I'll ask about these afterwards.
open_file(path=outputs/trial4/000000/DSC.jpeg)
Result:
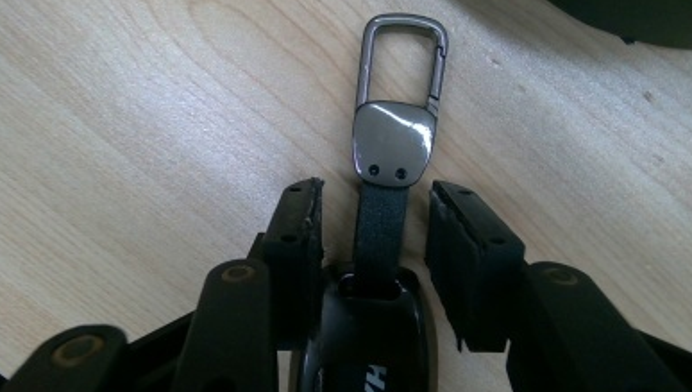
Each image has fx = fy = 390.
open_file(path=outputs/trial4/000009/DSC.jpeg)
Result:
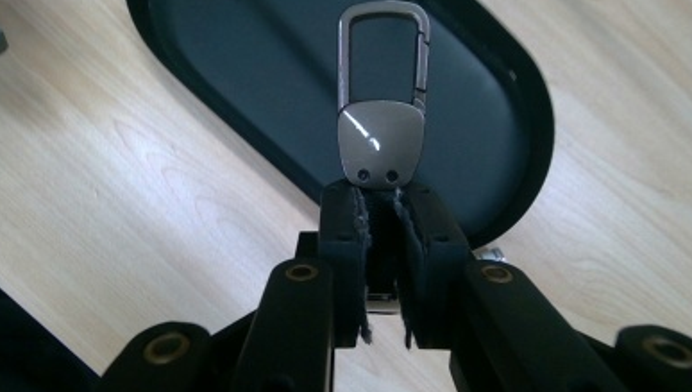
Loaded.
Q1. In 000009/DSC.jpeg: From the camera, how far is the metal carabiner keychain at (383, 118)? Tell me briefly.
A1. 9.5 cm.

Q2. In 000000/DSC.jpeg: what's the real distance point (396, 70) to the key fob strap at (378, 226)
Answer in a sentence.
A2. It's about 4.3 cm.

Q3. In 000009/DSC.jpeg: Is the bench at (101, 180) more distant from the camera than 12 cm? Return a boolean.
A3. True

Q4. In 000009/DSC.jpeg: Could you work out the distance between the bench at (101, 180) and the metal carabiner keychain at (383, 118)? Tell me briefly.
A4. Straight line: 24.5 cm.

